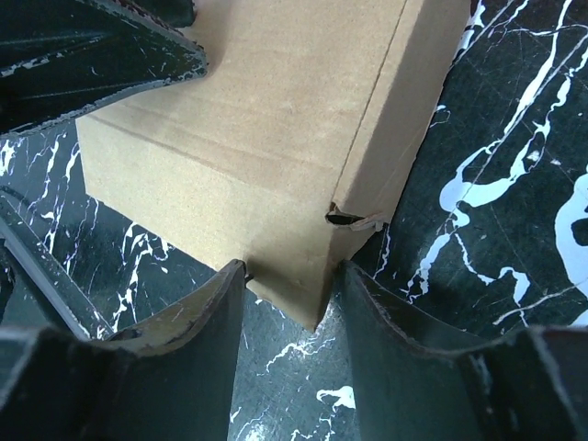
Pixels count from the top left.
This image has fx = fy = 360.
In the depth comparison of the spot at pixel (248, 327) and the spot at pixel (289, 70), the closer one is the spot at pixel (289, 70).
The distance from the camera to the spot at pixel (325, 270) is 128mm.
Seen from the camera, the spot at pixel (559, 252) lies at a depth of 125mm.
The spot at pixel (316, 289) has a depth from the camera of 133mm.
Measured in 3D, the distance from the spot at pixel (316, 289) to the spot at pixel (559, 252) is 86mm.
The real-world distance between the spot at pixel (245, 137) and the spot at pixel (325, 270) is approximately 58mm.
